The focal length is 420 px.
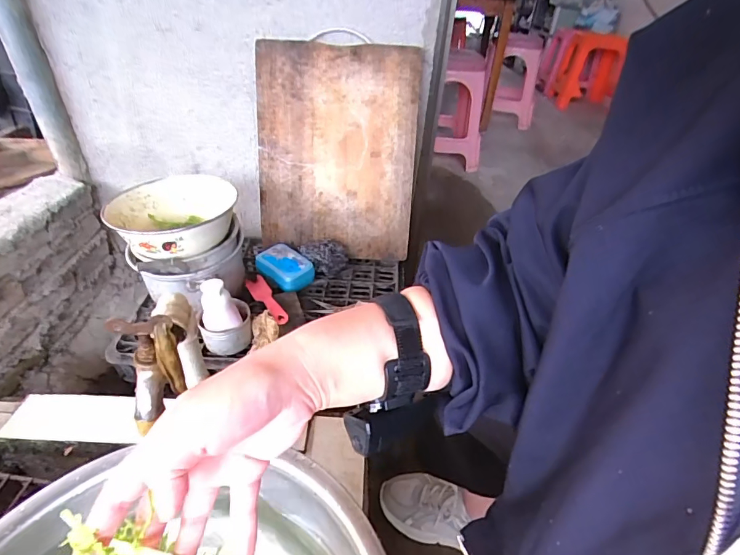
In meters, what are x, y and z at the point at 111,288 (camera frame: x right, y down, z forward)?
(-0.631, 0.026, 1.035)

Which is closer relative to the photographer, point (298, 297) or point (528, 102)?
point (298, 297)

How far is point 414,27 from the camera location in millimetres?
787

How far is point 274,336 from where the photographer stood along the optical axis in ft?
2.218

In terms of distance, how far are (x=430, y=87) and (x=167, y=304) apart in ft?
2.280

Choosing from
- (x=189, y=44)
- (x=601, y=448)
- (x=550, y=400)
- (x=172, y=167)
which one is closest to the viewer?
(x=601, y=448)

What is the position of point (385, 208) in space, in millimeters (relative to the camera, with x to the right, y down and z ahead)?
(31, -140, 863)

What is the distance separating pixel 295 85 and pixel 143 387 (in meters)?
0.659

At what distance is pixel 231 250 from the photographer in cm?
71.3

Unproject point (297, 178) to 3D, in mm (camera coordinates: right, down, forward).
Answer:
(-146, -199, 849)

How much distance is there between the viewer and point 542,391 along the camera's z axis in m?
0.251

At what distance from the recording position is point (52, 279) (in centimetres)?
86.2

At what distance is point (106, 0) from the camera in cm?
71.8

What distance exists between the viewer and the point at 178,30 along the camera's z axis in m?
0.760

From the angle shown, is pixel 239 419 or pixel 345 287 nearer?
pixel 239 419

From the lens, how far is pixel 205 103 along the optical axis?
85.3 cm

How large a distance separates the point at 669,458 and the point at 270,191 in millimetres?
794

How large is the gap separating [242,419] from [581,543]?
18.7 centimetres

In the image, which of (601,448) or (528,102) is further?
(528,102)

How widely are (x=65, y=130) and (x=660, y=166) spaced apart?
1055 mm

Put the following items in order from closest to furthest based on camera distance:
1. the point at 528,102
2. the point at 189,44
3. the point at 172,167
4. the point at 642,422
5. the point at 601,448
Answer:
the point at 642,422 < the point at 601,448 < the point at 189,44 < the point at 172,167 < the point at 528,102

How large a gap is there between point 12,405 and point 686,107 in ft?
2.716

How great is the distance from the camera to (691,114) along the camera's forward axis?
6.90 inches
